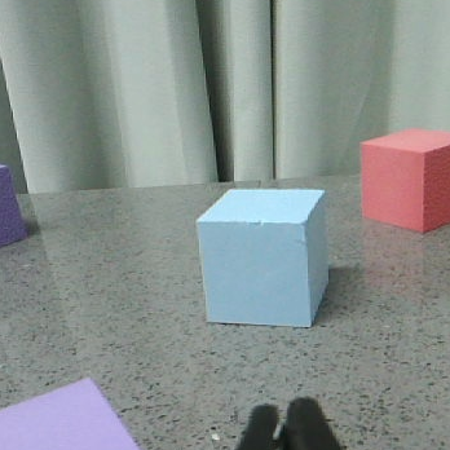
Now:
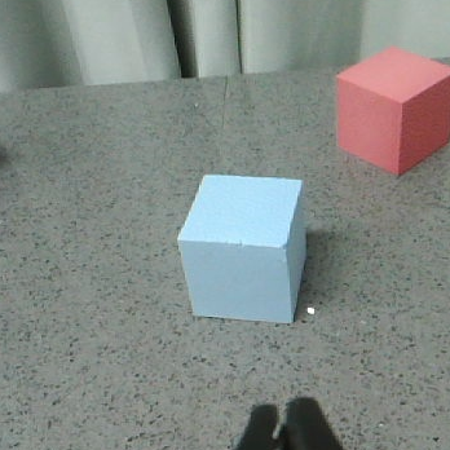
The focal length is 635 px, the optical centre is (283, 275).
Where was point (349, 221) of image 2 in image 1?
[374, 261]
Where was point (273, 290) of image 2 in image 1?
[291, 281]
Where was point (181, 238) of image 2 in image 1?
[200, 220]
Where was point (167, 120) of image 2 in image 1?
[201, 205]
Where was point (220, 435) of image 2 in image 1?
[223, 407]
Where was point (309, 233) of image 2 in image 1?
[332, 268]
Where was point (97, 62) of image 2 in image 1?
[143, 170]
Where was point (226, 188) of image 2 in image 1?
[249, 195]
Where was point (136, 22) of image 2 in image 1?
[181, 131]
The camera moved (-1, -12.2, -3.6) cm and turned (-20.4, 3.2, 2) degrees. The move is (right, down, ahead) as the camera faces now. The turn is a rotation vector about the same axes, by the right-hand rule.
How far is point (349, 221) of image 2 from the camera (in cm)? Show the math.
Same point in image 1: (374, 261)
Lens distortion: small
Corrected for the turn = (374, 261) rotated by (20.4, -3.2, -2) degrees = (338, 21)
Parallax in y = 21 - 221 = -200 px
Pixels from centre = 21 - 275 = -254 px
Depth = (focal length · move down - pixels from centre · move ahead) / parallax = (635 · (-12.2) - (-254) · (-3.6)) / (-200) = (-7747 - 914.4) / (-200) = -8661.4 / (-200) = 43.3 cm
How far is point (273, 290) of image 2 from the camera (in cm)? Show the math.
Same point in image 1: (291, 281)
Lens distortion: small
Corrected for the turn = (291, 281) rotated by (20.4, -3.2, -2) degrees = (251, 46)
Parallax in y = 46 - 290 = -244 px
Pixels from centre = 46 - 275 = -229 px
Depth = (focal length · move down - pixels from centre · move ahead) / parallax = (635 · (-12.2) - (-229) · (-3.6)) / (-244) = (-7747 - 824.4) / (-244) = -8571.4 / (-244) = 35.1 cm
